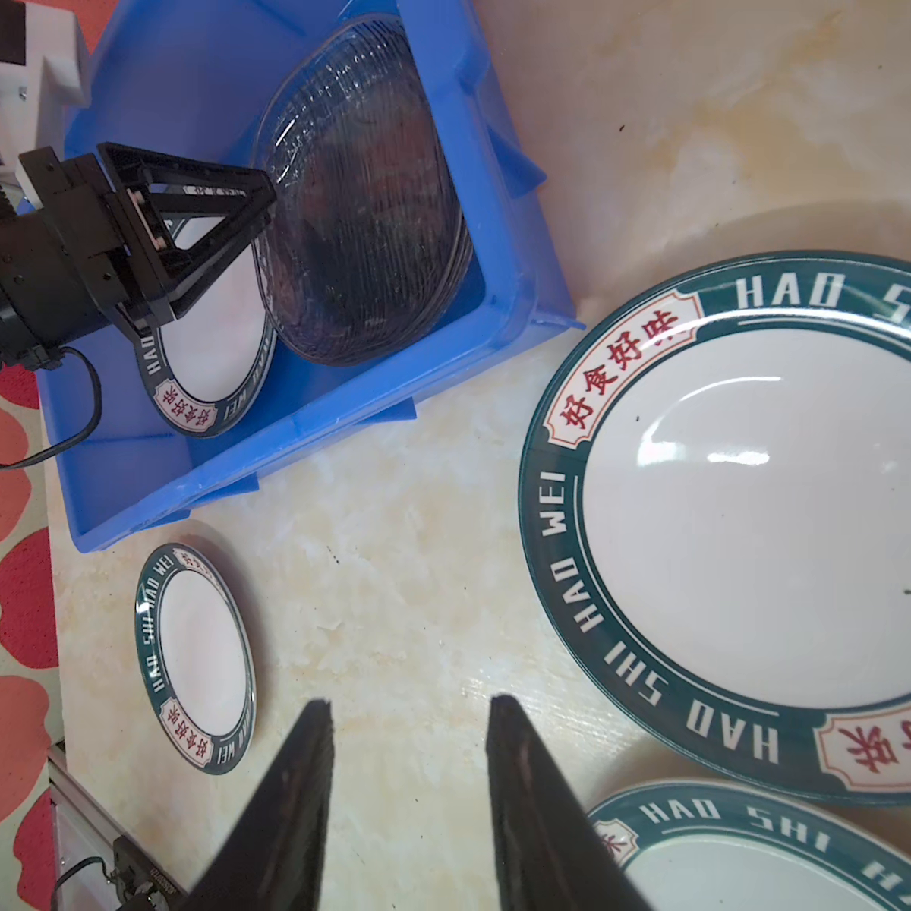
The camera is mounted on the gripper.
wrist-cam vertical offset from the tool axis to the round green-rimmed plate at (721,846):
14.8 cm down
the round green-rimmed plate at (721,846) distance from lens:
21.0 cm
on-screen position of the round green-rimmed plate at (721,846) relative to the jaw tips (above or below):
Below
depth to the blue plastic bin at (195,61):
30.0 cm
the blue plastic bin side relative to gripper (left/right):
Left
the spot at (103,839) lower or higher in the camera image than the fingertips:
Lower
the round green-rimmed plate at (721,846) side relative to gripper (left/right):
Right
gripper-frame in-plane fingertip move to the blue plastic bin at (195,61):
12.2 cm left and 13.8 cm up
